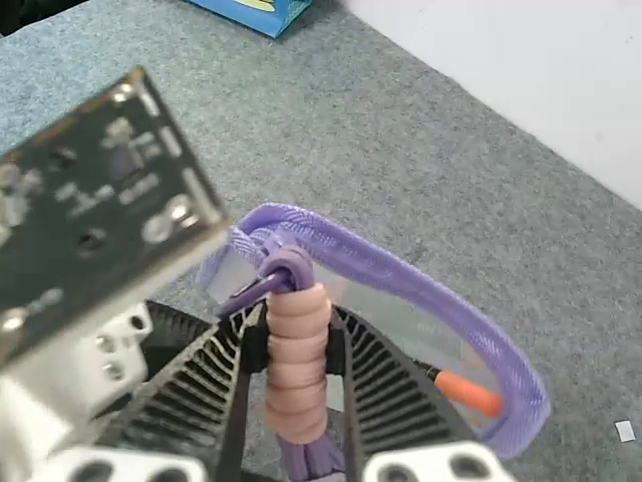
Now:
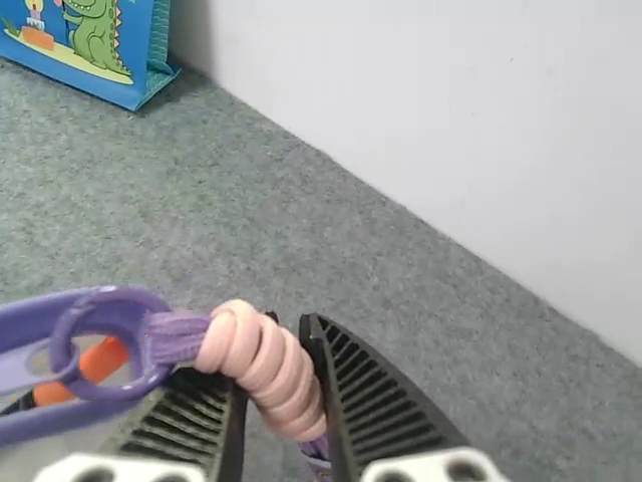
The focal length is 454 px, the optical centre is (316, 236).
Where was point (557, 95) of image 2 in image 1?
out of view
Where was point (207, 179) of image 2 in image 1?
[340, 103]
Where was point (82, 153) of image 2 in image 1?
[232, 77]
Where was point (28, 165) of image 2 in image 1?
[189, 88]
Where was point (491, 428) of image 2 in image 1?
[606, 347]
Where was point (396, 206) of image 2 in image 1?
[525, 135]
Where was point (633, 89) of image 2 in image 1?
out of view
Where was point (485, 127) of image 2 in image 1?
out of view
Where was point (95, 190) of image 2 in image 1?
[245, 111]
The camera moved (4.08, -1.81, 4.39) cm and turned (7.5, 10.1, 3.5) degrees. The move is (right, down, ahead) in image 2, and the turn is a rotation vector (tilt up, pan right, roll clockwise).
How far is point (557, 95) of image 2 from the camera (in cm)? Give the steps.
In image 1: out of view, so can't triangulate
Depth by eye ≈ 34.4 cm
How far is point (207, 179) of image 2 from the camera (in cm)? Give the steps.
In image 1: (340, 103)
Lens distortion: small
Without the rotation = (340, 103) rotated by (-7.5, -10.1, -3.5) degrees = (254, 166)
Parallax in x = 254 - 207 = 47 px
Pixels from centre = 254 - 316 = -62 px
Depth = (focal length · move right - pixels from centre · move ahead) / parallax = (454 · 4.08 - (-62) · 4.39) / 47 = (1852.32 - (-272.18)) / 47 = 2124.5 / 47 = 45.2 cm
